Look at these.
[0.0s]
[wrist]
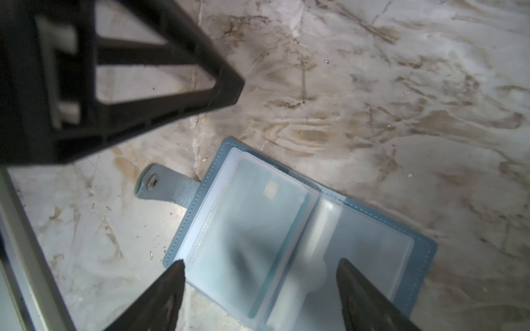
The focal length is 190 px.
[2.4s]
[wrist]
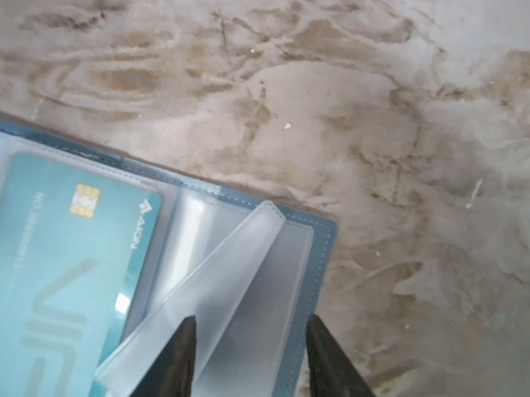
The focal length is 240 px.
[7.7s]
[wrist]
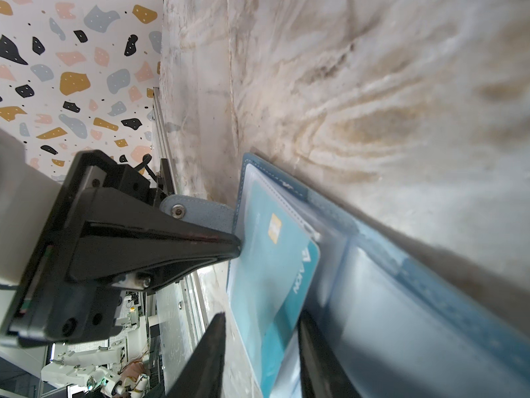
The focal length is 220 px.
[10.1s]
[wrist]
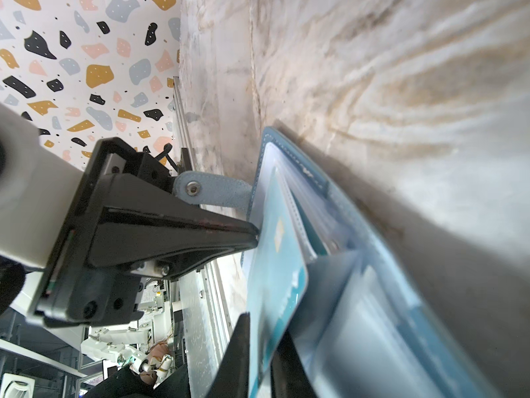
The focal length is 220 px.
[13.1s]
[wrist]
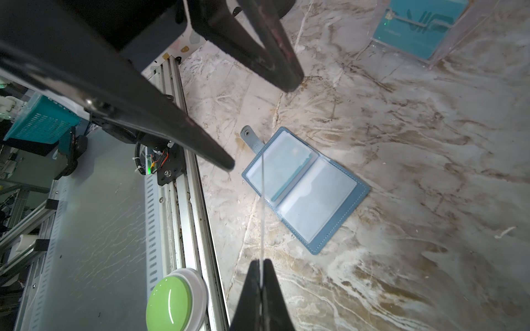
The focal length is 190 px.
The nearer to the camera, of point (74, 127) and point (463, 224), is point (463, 224).
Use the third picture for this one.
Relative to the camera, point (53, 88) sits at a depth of 17.6 inches.
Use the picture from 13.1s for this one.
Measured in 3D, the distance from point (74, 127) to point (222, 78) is 24.2 inches.
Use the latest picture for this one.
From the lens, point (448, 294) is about 6.7 inches away.
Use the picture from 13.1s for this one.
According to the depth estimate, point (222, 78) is 17.0 inches from the camera.
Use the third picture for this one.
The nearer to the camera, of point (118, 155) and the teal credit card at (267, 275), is the teal credit card at (267, 275).
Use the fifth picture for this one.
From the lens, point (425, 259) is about 7.3 inches away.
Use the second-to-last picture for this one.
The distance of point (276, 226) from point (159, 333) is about 39.1 inches.
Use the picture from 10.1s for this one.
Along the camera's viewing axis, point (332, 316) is 3.0 inches out.
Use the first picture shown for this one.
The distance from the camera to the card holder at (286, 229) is 5.0 inches.
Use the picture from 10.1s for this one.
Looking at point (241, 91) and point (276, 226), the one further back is point (241, 91).
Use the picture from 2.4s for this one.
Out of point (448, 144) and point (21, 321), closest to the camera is point (21, 321).
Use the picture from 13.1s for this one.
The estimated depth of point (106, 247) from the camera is 15.7 inches.
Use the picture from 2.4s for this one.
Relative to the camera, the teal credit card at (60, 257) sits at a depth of 3.5 inches.
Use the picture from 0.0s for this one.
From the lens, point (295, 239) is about 5.0 inches away.
